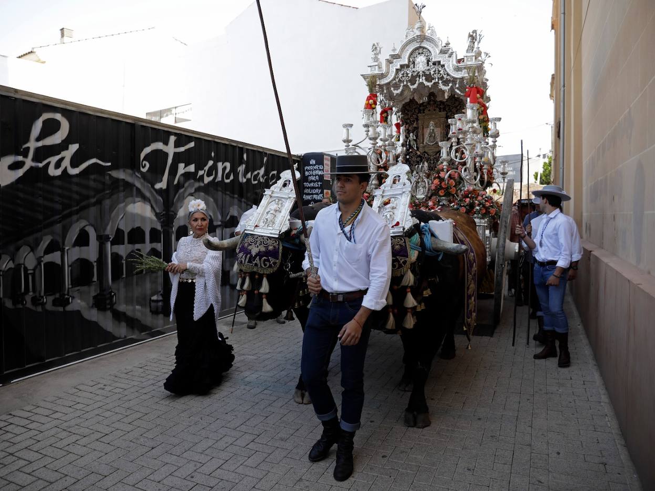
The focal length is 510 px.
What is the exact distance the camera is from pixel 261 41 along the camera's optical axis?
21.5 m

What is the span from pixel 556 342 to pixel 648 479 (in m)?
3.85

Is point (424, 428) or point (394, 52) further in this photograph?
point (394, 52)

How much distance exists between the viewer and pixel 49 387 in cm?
479

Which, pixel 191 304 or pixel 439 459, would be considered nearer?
pixel 439 459

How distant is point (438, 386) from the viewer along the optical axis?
4.85 meters

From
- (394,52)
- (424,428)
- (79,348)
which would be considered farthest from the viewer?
(394,52)

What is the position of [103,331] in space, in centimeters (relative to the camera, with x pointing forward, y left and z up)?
(590, 262, -101)

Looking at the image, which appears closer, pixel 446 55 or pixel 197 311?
pixel 197 311

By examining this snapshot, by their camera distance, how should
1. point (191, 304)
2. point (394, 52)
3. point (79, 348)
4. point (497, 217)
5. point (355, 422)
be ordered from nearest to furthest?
point (355, 422)
point (191, 304)
point (79, 348)
point (497, 217)
point (394, 52)

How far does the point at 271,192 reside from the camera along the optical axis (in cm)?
441

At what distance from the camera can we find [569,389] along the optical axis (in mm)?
4706

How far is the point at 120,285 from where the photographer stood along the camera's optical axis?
6154 millimetres

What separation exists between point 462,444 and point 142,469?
2.18 meters

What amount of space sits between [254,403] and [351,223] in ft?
6.89

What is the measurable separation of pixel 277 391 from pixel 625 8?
4.56 m

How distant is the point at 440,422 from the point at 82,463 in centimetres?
260

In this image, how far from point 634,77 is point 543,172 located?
63.7 ft

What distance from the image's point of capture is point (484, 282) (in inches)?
301

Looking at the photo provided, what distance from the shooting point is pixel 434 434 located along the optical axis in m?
3.78

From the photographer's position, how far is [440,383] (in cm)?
494

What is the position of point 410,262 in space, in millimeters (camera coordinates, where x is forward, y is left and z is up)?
(3620, -593, -120)

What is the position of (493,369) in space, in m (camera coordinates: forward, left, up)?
(5.35, -1.74, -1.30)
